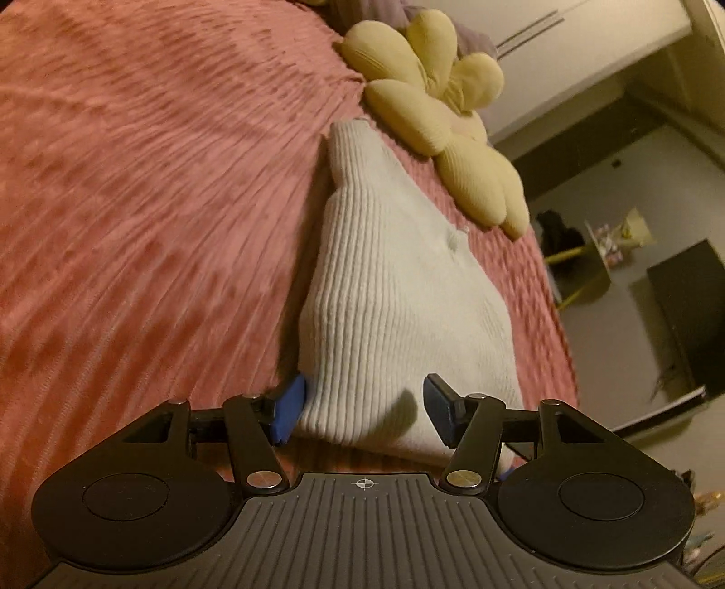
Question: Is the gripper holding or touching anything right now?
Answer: Its fingers are at the near edge of the white ribbed fabric, but it isn't clear whether they are gripping it.

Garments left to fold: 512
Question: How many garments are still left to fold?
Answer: 512 garments

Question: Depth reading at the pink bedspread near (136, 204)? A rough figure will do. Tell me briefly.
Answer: That's 15 cm.

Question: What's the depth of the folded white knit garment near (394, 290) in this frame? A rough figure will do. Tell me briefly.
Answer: Close to 19 cm.

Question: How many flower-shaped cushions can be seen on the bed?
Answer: One

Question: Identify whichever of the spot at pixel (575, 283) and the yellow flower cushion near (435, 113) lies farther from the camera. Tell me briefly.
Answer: That would be the spot at pixel (575, 283).

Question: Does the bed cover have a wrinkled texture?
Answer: Yes, it does

